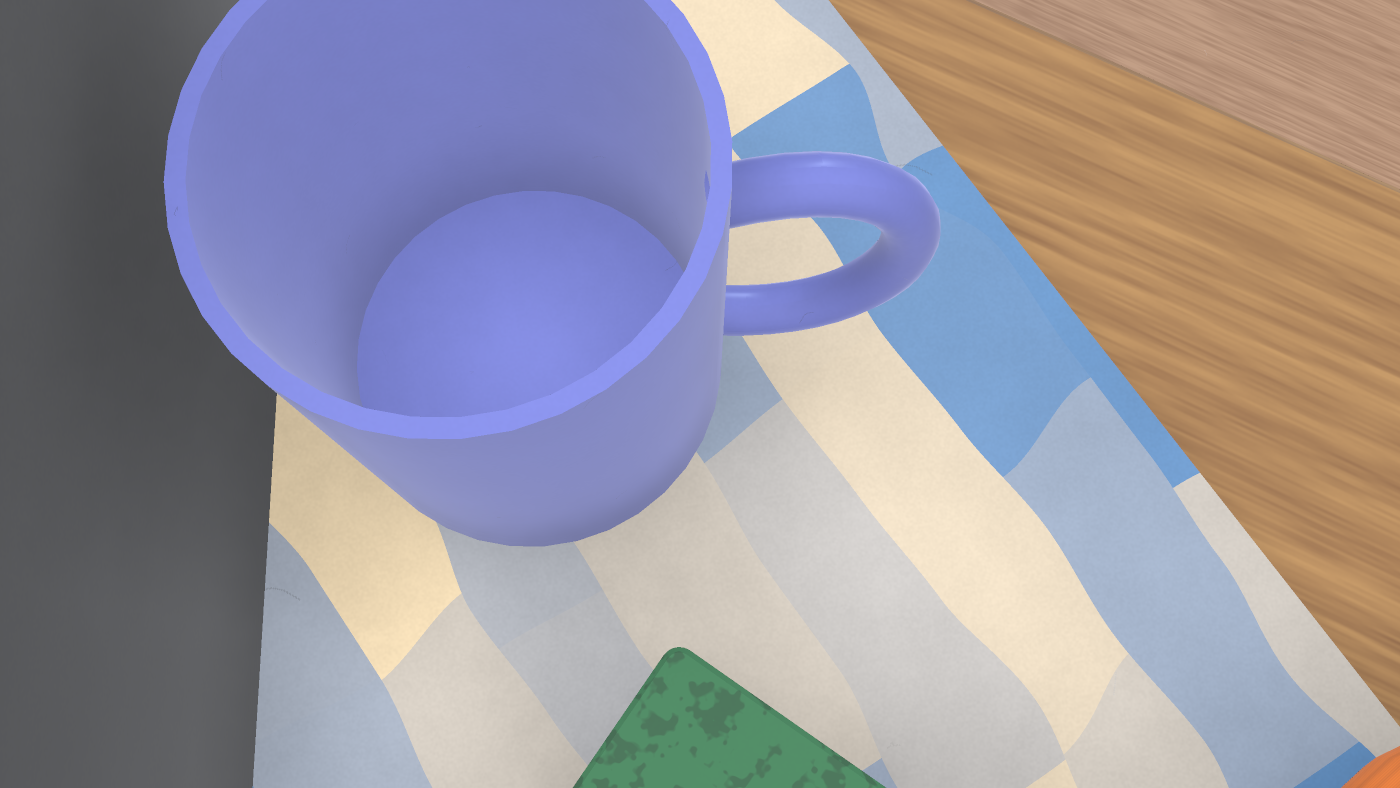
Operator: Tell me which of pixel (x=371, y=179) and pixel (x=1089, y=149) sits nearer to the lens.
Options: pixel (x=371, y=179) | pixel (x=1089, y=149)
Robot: pixel (x=371, y=179)
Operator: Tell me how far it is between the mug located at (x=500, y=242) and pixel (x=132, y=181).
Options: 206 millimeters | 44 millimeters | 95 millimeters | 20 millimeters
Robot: 95 millimeters
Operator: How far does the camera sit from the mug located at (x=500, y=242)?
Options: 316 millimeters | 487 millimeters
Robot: 316 millimeters
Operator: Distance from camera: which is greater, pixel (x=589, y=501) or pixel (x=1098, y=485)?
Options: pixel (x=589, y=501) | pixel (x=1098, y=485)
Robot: pixel (x=1098, y=485)
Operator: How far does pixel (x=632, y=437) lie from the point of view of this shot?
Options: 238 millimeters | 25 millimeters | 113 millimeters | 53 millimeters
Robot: 238 millimeters
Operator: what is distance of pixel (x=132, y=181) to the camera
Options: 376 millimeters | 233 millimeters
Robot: 233 millimeters
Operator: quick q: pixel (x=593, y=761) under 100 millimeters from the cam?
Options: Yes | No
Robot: No
